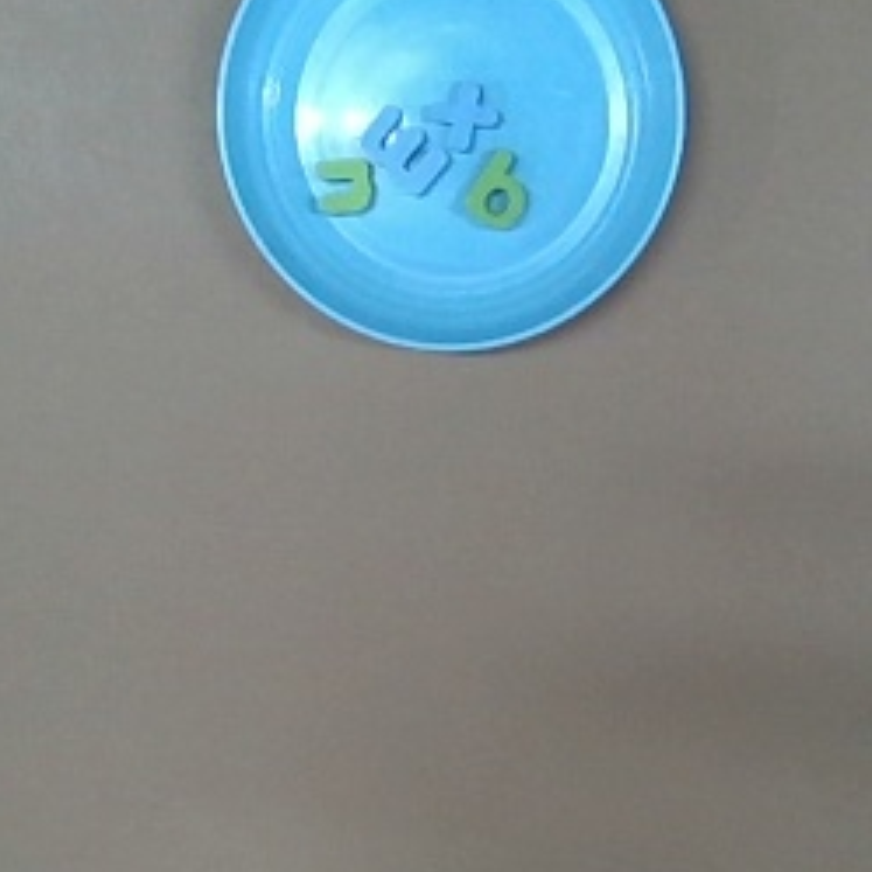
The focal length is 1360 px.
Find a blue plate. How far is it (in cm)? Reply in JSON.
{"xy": [453, 68], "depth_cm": 59.1}
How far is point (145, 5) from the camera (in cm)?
59.3
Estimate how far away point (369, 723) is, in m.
0.65
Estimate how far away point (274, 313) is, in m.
0.62
